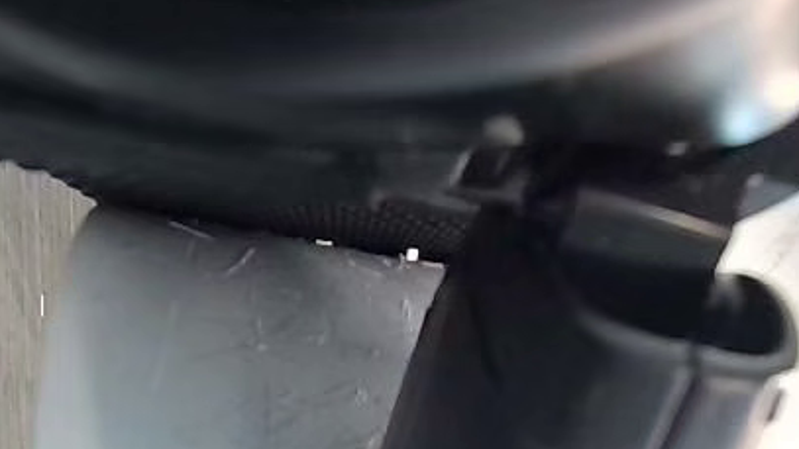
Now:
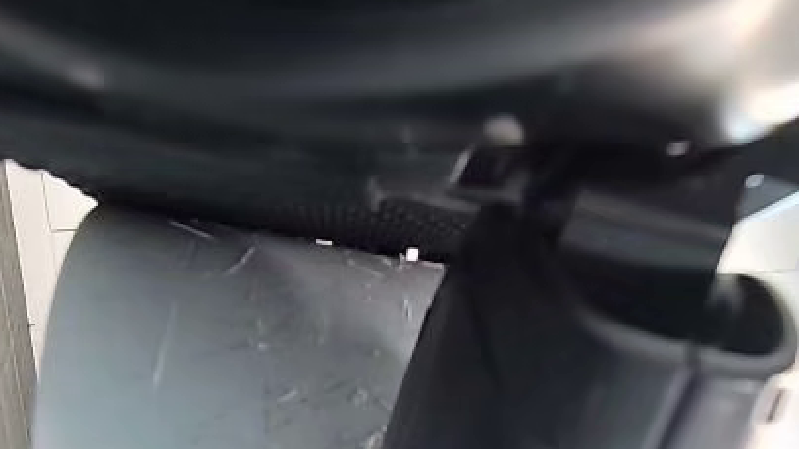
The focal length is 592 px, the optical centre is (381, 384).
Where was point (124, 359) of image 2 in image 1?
moved
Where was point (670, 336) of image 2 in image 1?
on the gripper
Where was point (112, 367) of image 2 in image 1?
moved
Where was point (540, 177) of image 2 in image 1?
on the gripper
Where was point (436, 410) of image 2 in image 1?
on the gripper
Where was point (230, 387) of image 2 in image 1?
moved
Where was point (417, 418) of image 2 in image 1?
on the gripper
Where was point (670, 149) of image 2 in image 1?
on the gripper
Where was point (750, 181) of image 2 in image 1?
on the gripper
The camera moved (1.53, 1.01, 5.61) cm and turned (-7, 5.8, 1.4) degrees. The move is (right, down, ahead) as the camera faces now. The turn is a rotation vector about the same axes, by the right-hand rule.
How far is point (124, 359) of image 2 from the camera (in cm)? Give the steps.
In image 1: it moved, so can't triangulate
Depth by eye: about 8.2 cm
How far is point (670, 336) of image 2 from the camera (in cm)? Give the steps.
In image 1: it moves with the camera, so can't triangulate
Depth by eye: about 5.0 cm
